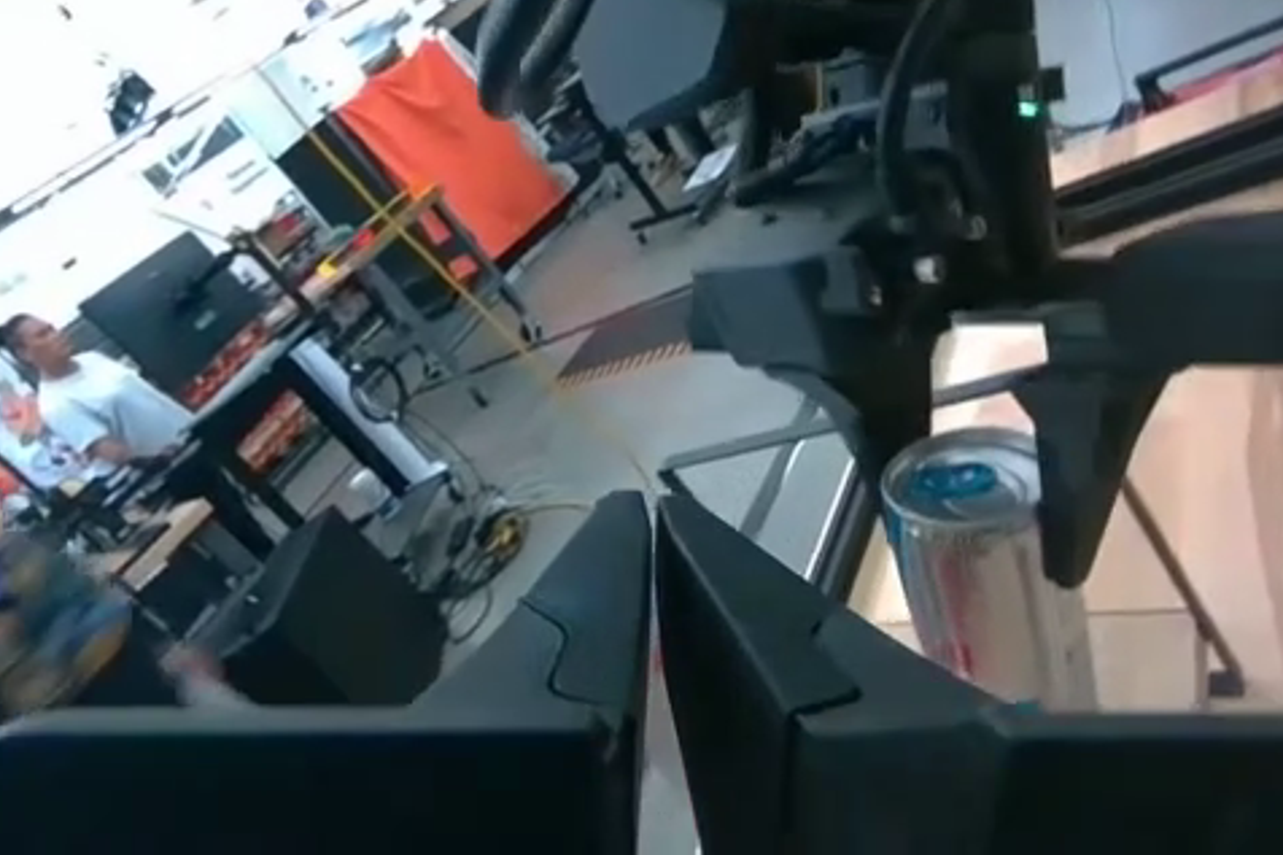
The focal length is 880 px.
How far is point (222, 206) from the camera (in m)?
4.857
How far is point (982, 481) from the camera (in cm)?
26.3
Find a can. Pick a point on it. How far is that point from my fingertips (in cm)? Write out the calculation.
Where the fingertips would meet: pixel (652, 530), depth ~ 11.0 cm
Can: pixel (998, 621), depth ~ 25.8 cm
Forward = object depth - fingertip depth = 25.8 - 11.0 = 14.8 cm
Right of the fingertips ~ 11.7 cm
Down from the fingertips ~ 5.3 cm
Straight-line distance = sqrt(forward**2 + right**2 + down**2) = sqrt(14.8**2 + 11.7**2 + 5.3**2) = 19.6 cm
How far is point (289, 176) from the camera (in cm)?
472.6
